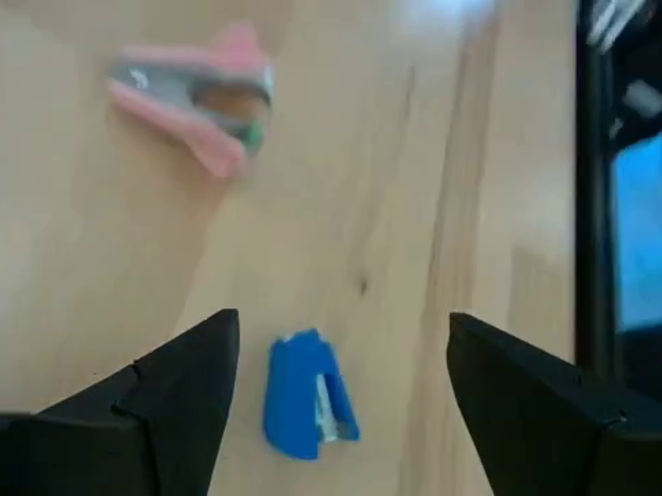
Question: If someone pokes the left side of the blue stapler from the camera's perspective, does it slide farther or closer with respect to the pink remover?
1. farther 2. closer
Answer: 1.

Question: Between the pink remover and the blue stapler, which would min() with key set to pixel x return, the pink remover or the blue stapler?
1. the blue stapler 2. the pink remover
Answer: 2.

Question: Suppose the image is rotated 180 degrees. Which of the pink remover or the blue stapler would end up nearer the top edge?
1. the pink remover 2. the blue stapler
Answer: 2.

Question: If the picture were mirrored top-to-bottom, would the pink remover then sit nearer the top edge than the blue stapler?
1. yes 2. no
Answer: 2.

